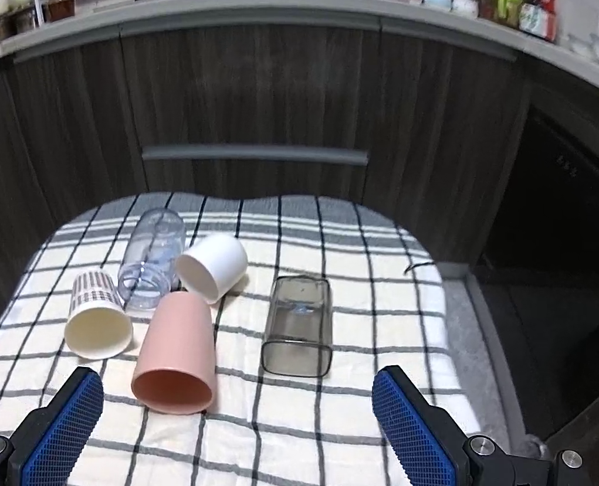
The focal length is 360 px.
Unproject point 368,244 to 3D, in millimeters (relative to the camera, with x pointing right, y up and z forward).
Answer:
(100, -1, 518)

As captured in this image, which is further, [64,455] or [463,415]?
[463,415]

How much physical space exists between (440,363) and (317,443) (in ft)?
0.542

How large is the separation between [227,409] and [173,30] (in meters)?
0.771

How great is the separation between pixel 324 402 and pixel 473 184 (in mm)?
811

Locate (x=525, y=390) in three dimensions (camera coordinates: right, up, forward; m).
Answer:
(0.557, -0.328, 0.686)

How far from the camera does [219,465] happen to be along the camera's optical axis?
26.1 centimetres

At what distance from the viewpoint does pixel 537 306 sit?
2.319ft

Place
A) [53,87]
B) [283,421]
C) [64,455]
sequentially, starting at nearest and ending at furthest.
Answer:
[64,455] → [283,421] → [53,87]

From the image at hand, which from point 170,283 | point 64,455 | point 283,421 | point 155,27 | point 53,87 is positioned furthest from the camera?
point 53,87

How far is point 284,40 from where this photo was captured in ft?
2.333

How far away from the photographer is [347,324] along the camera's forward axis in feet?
1.317

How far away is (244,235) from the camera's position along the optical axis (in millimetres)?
514

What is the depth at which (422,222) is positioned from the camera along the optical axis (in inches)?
39.56

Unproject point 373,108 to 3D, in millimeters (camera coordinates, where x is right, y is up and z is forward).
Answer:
(184, 320, 810)

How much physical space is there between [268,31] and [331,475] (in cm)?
79.7

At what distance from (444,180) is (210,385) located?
842 millimetres

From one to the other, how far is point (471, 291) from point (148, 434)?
105.5cm

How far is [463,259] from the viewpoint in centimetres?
107.4

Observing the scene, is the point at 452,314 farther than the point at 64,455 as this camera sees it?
Yes

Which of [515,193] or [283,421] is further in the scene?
[515,193]

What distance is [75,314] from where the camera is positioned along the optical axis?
0.970ft

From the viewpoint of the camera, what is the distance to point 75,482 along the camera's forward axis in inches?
8.68
